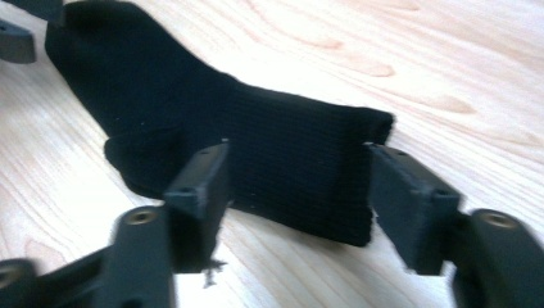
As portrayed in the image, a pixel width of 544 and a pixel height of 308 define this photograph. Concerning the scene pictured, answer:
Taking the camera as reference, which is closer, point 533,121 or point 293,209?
point 293,209

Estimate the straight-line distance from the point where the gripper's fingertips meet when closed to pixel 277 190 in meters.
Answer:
0.03

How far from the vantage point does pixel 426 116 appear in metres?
0.17

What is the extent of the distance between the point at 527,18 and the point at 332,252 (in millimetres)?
207

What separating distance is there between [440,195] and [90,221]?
176 millimetres

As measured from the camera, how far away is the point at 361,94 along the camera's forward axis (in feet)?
0.58

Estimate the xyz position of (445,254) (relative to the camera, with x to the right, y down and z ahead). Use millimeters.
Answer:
(45, 26, 72)

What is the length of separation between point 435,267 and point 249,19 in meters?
0.21

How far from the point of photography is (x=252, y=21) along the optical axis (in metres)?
0.22

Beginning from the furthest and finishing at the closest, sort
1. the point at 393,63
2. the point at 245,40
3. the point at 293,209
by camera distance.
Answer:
the point at 245,40
the point at 393,63
the point at 293,209

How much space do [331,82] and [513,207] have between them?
118mm

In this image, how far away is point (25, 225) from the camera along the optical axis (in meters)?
0.17

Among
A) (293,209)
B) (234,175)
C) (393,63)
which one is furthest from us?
(393,63)

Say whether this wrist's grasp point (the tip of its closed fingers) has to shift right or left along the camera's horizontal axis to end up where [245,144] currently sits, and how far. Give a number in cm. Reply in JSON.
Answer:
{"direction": "left", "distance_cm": 2.4}

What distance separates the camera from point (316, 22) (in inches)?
8.31

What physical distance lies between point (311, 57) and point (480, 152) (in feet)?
0.39

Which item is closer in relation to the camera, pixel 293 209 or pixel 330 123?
pixel 293 209

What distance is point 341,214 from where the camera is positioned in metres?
0.12

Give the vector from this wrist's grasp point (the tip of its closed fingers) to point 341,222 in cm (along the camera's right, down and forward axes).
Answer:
(2.2, 2.3, 0.8)

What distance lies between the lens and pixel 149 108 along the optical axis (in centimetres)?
18.4

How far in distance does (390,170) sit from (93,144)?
0.610 feet

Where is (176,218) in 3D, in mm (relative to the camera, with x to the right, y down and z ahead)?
(-24, 17, 71)

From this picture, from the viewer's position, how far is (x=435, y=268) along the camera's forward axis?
7.3 centimetres

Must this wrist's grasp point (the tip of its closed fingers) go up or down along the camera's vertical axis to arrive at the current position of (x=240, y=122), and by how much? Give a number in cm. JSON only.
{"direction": "up", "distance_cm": 2.5}

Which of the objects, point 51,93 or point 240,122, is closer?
point 240,122

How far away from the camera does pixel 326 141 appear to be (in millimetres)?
147

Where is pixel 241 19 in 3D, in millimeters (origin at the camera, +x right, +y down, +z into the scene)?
(-24, -107, 223)
